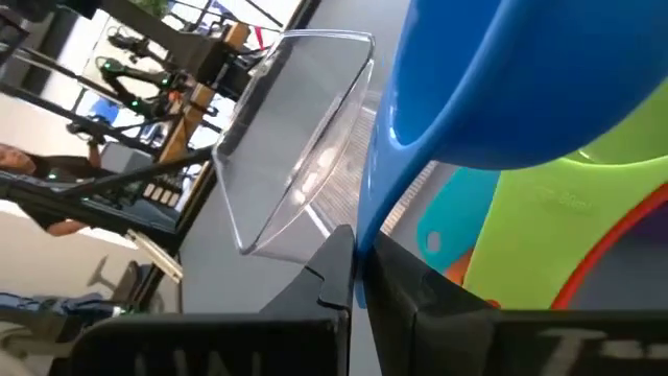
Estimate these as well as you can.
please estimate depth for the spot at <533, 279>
Somewhere near 12.6 cm.
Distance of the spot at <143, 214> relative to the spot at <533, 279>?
Approximately 78.7 cm.
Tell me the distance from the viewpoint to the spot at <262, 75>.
It's about 40.8 cm away.
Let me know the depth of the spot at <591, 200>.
I'd say 11.6 cm.
